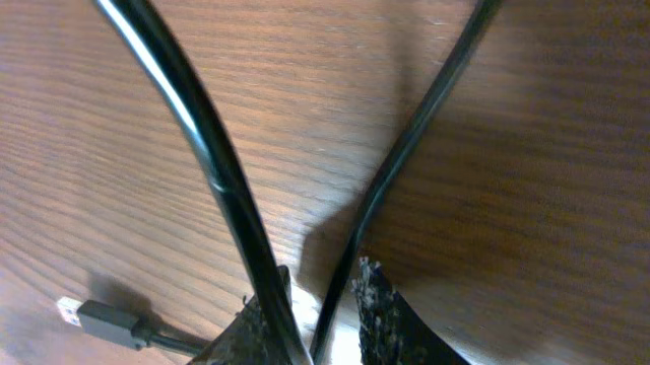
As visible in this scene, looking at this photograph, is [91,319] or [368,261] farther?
[91,319]

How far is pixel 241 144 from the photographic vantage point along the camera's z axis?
0.361 feet

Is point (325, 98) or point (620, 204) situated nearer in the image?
point (620, 204)

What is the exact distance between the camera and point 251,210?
0.197 ft

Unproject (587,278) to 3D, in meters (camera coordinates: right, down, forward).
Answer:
(0.063, 0.023, 0.078)

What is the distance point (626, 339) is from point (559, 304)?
0.014m

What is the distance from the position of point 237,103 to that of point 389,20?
0.176 ft

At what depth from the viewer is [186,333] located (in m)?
0.132

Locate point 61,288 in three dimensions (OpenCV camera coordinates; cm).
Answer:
(-12.9, 5.3, 16.2)

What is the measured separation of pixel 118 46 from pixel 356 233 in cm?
11.6

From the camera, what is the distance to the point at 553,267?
3.15 inches

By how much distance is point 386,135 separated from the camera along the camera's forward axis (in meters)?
0.092

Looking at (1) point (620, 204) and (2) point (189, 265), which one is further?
(2) point (189, 265)

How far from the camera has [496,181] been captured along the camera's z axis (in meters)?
0.082

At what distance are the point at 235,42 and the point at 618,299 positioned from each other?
0.125 metres

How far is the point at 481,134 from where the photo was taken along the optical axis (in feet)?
0.270

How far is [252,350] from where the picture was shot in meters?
0.057
